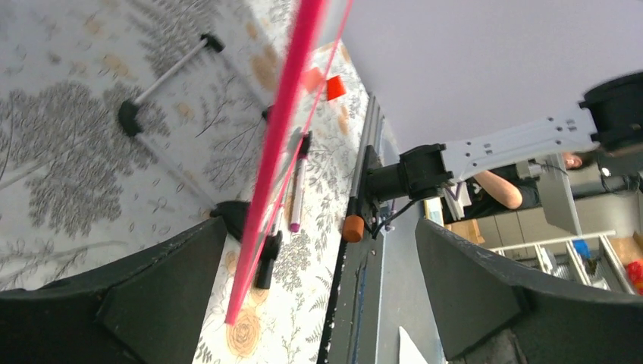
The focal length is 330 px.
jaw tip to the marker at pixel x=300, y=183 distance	25 centimeters.
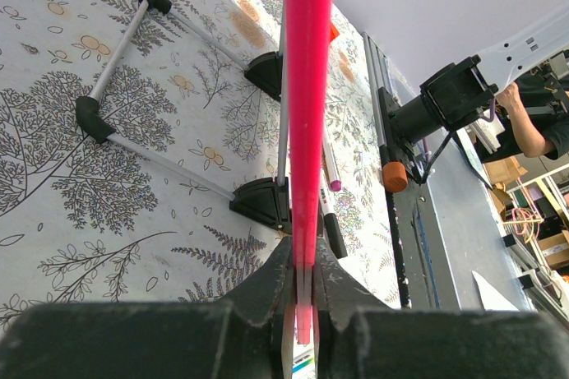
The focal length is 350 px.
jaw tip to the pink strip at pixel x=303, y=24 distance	11 centimeters.
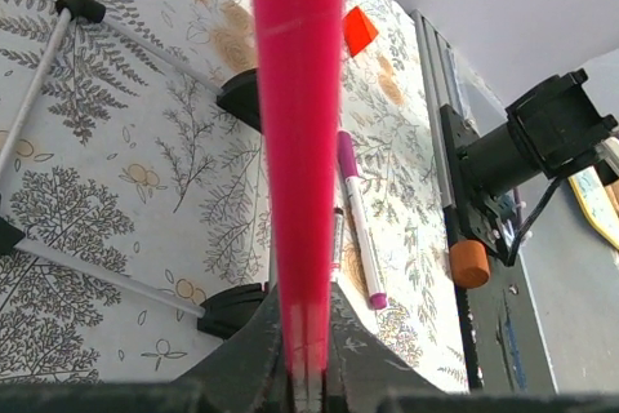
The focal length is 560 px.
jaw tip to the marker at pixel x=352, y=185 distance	25 centimeters.
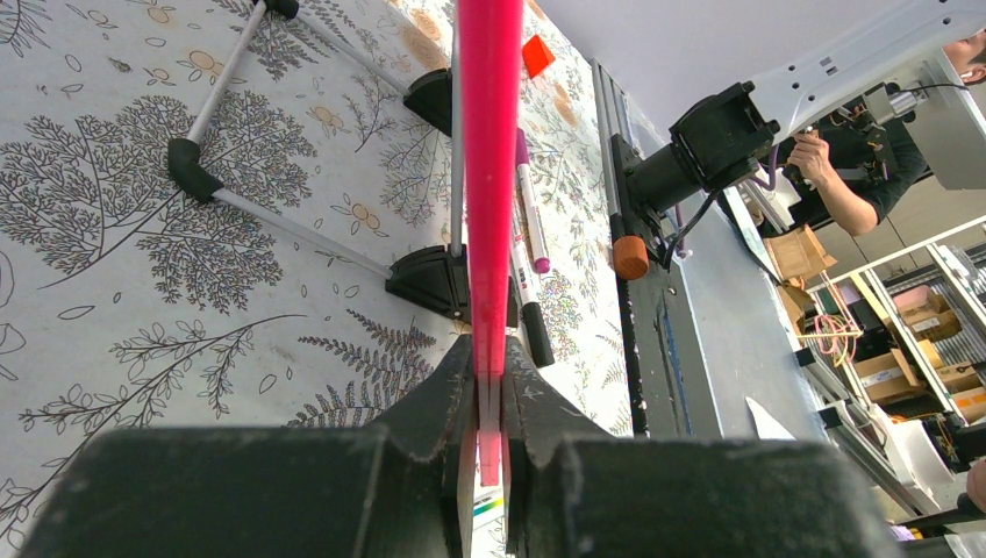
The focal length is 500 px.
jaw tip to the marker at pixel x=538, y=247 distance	21 centimeters.
